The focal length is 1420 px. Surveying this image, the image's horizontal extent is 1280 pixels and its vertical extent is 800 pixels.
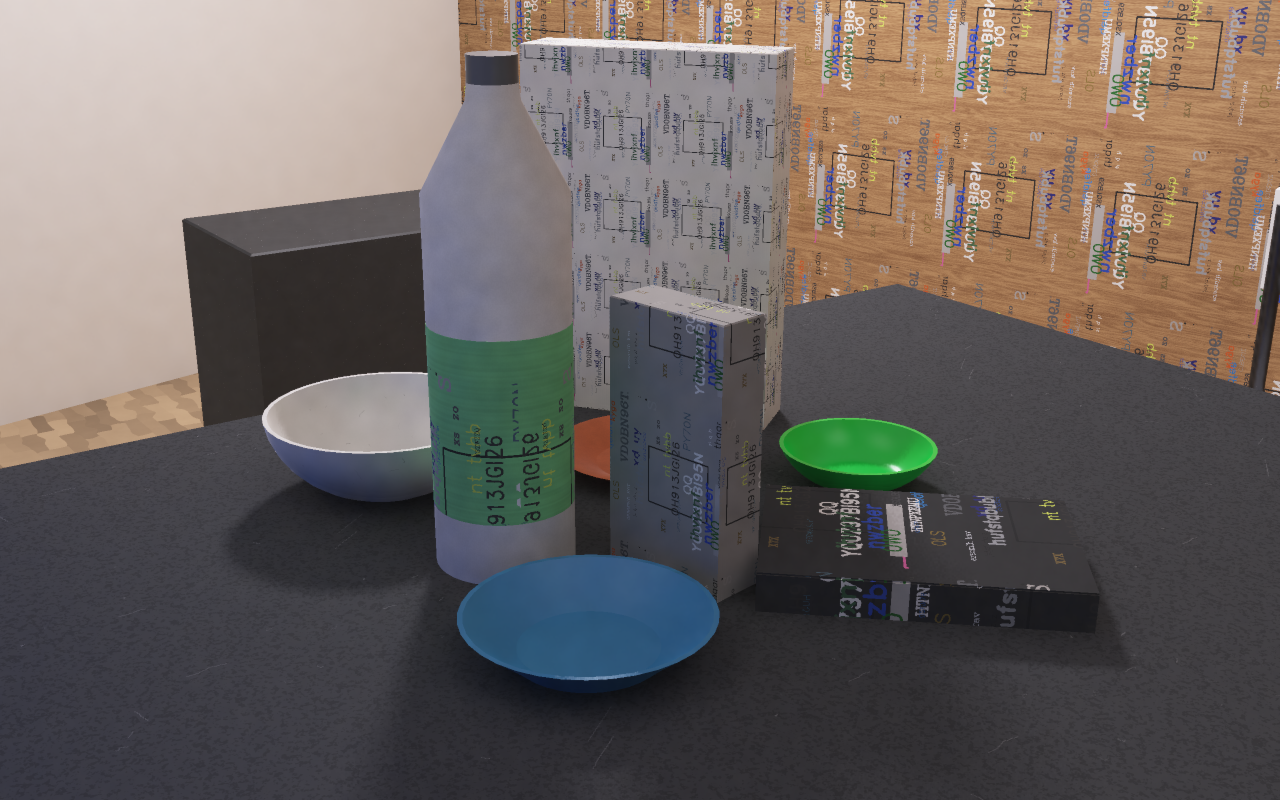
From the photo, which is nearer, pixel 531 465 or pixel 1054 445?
pixel 531 465

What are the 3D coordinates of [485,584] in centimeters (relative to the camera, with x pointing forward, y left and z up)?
(80.7, 8.8, -10.5)

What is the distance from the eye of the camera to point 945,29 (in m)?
3.465

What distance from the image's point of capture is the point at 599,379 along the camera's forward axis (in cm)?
114.4

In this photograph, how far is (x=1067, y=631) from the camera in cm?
80.9

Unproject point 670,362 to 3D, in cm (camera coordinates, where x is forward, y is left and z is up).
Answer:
(81.7, -1.8, 2.2)

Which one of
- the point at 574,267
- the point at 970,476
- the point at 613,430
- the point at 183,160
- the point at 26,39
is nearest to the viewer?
the point at 613,430

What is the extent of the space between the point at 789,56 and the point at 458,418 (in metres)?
0.407

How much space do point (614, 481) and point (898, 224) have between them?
2.942 metres

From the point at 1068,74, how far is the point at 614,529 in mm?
2736

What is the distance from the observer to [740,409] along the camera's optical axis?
809 mm

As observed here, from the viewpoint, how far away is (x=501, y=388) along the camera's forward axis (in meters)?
0.817

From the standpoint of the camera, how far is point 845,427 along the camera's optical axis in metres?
1.057

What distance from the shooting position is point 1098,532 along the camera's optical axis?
0.935 metres

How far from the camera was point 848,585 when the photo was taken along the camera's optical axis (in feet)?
2.680

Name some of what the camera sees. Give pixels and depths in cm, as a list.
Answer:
- bottle (498, 333): 80.6 cm
- bowl (357, 427): 105.6 cm

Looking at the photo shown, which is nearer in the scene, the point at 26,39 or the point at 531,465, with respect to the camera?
the point at 531,465

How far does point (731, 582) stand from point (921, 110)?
2.920 m
